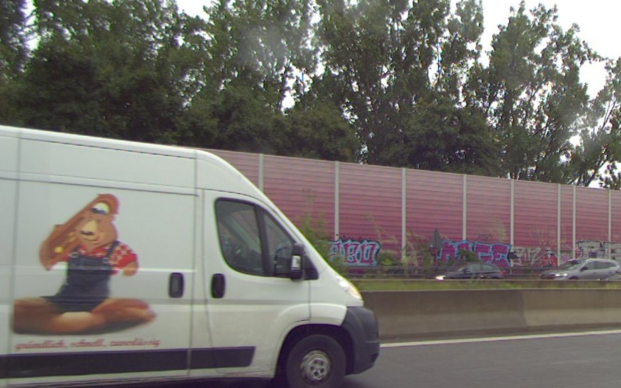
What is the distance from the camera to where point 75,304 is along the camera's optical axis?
567 centimetres

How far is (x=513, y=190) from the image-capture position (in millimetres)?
37187

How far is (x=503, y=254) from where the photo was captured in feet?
120

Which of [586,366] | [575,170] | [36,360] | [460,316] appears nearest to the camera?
[36,360]

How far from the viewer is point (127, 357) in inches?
226

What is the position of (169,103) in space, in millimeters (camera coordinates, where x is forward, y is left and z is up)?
(34895, 7104, 4450)

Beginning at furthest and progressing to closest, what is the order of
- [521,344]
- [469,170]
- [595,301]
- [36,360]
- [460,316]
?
[469,170]
[595,301]
[460,316]
[521,344]
[36,360]

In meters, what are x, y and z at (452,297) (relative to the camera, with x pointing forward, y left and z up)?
(11.91, -2.77, -1.93)

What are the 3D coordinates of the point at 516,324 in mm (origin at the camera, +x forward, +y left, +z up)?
(12277, -4229, -2556)

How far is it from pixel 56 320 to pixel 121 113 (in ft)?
93.6

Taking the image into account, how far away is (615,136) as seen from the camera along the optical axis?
49858 millimetres

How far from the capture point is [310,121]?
3746 cm

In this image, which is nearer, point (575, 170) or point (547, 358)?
point (547, 358)

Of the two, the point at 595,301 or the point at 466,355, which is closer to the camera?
the point at 466,355

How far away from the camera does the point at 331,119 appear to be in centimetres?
3749

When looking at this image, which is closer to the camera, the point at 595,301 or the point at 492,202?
the point at 595,301

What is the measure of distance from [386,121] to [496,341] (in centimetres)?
4098

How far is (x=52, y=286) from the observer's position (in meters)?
5.61

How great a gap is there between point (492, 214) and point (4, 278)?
33801 mm

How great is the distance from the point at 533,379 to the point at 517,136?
38.1 metres

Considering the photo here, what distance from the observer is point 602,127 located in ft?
156

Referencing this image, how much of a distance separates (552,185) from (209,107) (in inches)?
831

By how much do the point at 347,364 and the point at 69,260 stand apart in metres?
3.80
